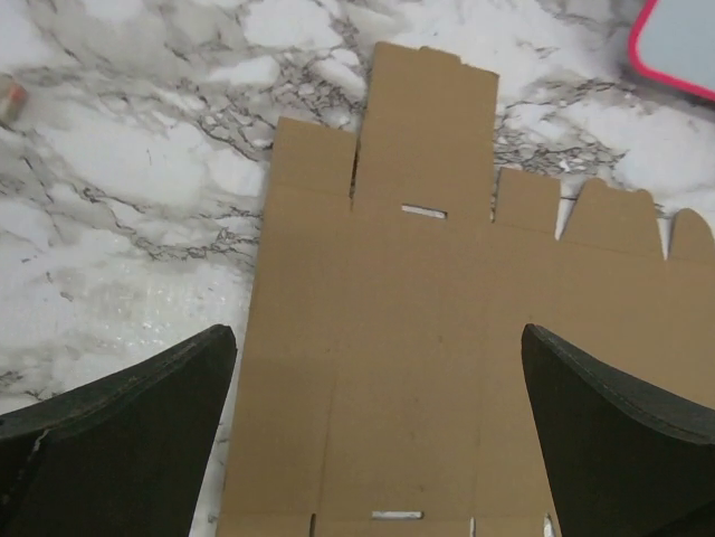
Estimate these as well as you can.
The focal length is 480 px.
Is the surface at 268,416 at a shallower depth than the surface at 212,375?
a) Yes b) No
b
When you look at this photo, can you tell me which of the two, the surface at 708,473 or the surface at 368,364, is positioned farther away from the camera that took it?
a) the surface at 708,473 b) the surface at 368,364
b
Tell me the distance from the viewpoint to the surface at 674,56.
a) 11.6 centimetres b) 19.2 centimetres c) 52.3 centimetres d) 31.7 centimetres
d
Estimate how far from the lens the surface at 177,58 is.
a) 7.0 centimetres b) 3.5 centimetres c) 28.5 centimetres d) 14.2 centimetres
c
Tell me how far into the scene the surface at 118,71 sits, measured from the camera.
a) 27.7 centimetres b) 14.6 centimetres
a
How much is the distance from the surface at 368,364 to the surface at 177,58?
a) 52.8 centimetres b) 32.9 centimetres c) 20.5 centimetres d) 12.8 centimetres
c
